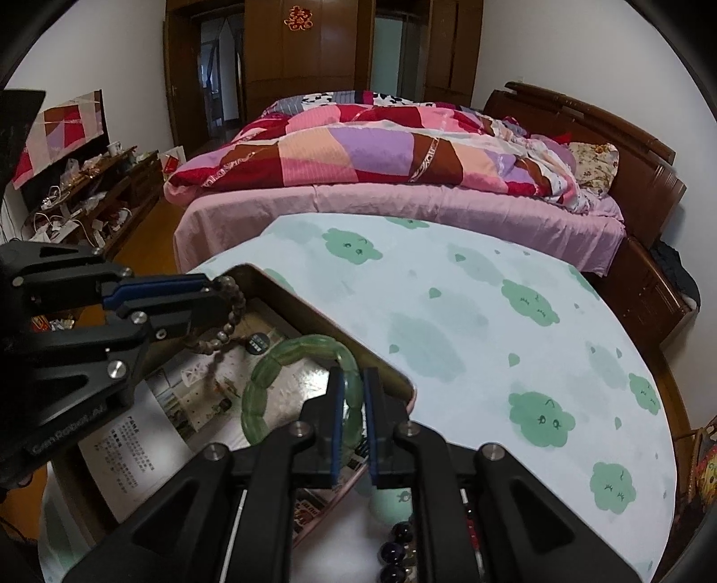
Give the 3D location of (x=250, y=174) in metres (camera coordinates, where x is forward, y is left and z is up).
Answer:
(0.663, 0.274, 0.364)

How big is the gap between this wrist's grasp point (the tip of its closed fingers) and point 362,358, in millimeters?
23

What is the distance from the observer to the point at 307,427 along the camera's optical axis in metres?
0.080

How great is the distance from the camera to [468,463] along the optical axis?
6.7 cm

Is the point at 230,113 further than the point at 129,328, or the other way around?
the point at 230,113

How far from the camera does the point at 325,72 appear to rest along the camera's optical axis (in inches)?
83.32

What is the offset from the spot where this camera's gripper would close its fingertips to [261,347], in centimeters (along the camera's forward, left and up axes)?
(5.8, 6.3, 0.7)

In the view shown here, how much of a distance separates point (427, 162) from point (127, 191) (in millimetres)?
1875

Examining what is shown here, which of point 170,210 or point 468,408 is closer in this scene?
point 468,408

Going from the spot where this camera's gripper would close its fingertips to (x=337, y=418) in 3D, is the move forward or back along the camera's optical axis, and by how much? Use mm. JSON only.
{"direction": "back", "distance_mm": 43}

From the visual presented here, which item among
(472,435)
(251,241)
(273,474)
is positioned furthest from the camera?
(251,241)

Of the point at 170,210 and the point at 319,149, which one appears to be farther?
the point at 170,210

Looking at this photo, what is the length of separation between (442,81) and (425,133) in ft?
8.117

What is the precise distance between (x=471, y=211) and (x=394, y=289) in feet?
2.184

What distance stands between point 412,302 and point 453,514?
190mm

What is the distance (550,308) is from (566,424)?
0.121 m

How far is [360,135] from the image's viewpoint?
701mm

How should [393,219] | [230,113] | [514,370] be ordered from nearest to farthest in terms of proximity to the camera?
[514,370] < [393,219] < [230,113]

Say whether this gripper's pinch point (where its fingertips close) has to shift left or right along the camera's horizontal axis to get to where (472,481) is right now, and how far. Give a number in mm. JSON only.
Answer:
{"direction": "right", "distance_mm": 35}

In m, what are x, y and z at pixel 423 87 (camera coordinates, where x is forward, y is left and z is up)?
(2.223, -0.805, 2.392)

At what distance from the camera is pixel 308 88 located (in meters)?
2.238

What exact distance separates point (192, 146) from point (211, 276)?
3.595 meters

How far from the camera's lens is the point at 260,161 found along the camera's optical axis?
0.666 metres

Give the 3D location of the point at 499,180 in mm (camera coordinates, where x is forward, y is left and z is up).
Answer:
(780, -522, 435)

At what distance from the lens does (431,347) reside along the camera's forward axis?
19.8 centimetres

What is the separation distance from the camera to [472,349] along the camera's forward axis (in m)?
0.196

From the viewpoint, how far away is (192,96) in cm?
224.1
